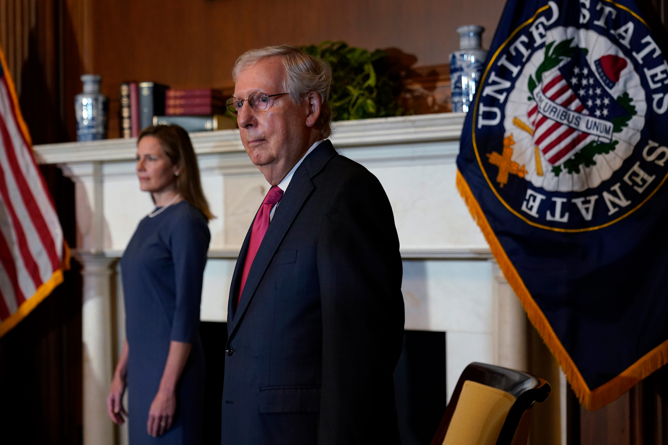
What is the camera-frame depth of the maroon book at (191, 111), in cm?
311.3
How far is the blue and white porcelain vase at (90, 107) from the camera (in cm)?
335.5
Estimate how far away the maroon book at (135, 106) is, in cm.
332.2
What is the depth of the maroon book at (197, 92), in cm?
310.7
